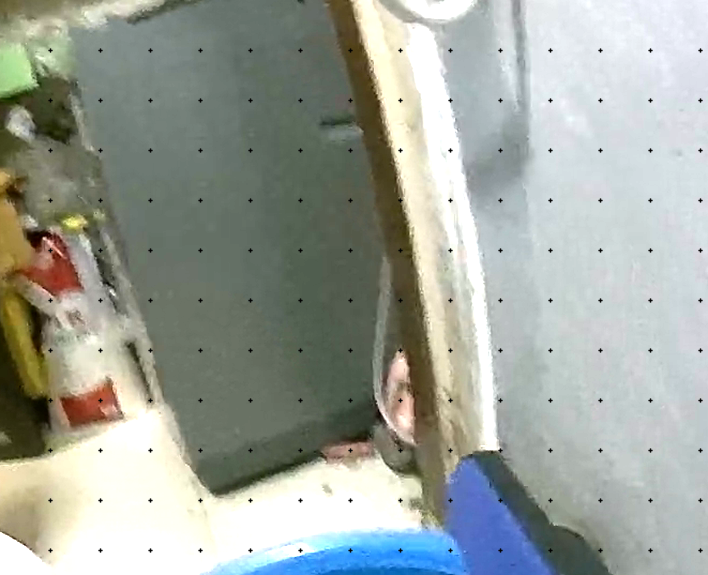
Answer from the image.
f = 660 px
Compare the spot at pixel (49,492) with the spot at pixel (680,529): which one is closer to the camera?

The spot at pixel (680,529)

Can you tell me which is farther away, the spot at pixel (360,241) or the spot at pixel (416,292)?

The spot at pixel (360,241)

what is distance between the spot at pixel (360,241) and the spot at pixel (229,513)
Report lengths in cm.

About 53.7 centimetres

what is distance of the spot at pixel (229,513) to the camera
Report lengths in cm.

About 112.3 centimetres

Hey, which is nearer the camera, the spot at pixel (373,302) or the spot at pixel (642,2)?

The spot at pixel (642,2)

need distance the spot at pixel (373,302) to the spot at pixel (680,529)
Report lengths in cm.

About 68.9 centimetres

